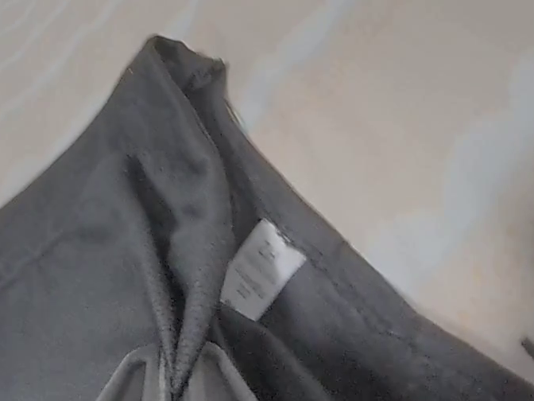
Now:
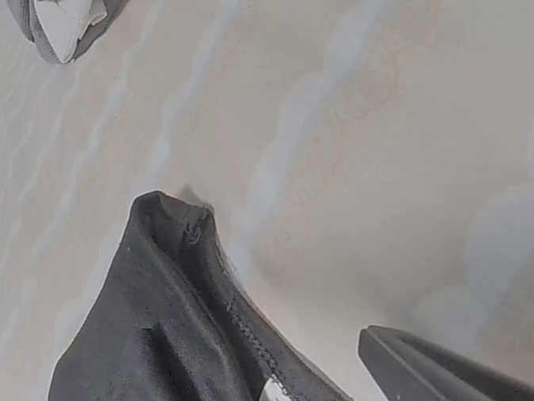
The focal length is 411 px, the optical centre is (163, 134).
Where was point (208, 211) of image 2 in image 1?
[222, 65]
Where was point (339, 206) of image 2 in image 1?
[375, 59]
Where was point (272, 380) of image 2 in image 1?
[266, 221]
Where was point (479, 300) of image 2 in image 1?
[515, 136]
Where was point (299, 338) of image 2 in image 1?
[310, 176]
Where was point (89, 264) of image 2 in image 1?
[63, 123]
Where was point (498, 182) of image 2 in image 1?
out of view
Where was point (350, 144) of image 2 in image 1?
[393, 13]
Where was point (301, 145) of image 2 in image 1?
[342, 12]
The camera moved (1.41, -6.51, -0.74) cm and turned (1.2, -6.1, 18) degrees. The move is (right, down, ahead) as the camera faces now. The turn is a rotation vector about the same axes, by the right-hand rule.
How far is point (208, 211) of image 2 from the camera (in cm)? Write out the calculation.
Match in image 1: (222, 65)
Lens distortion: small
Corrected for the turn = (222, 65) rotated by (-1.2, 6.1, -18) degrees = (243, 51)
Parallax in y = 51 - 211 = -160 px
Pixels from centre = 51 - 134 = -83 px
Depth = (focal length * move down - pixels from centre * move ahead) / parallax = (411 * (-6.51) - (-83) * (-0.74)) / (-160) = (-2675.61 - 61.42) / (-160) = -2737.03 / (-160) = 17.1 cm
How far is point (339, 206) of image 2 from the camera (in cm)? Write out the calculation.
Match in image 1: (375, 59)
Lens distortion: too large to triangulate
Depth ~ 12.1 cm
